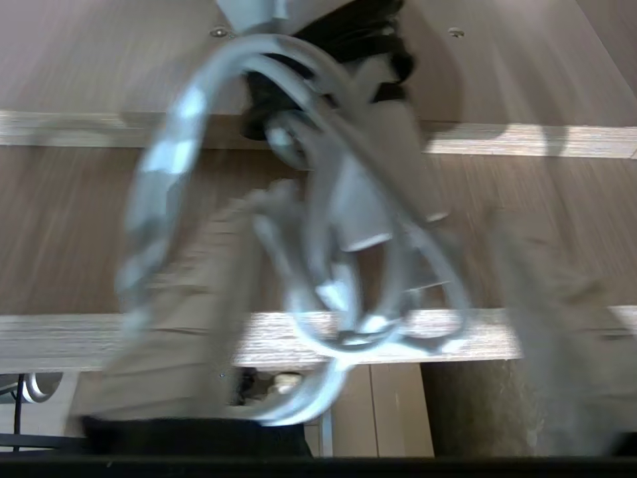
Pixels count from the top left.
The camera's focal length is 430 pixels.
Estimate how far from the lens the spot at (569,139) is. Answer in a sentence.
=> It's 17.5 cm away.
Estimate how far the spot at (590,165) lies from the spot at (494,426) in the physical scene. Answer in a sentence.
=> It's about 52.5 cm.
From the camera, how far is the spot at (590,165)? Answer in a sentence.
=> I'd estimate 17.6 cm.
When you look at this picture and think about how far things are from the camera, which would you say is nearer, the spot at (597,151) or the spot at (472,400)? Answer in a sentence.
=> The spot at (597,151) sits closer.
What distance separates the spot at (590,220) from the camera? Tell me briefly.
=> 16.5 cm.
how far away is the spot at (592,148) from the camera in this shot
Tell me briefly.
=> 17.5 cm from the camera.
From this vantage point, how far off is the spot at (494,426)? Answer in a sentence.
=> That's 58.9 cm.
